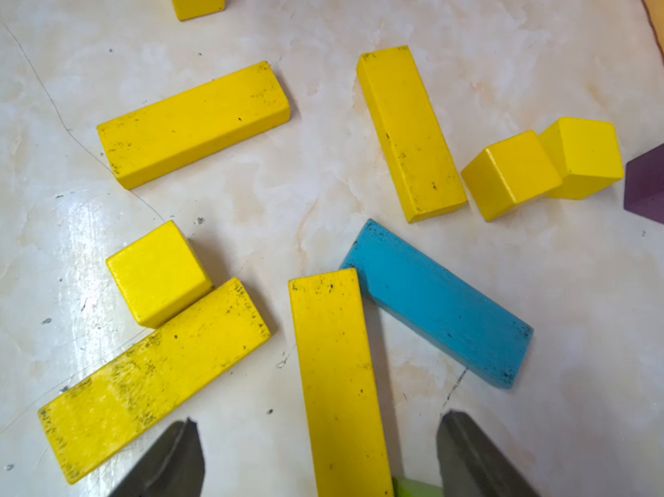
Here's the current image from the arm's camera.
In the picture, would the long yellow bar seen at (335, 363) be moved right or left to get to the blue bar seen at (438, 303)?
right

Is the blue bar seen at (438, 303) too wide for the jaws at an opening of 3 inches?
no

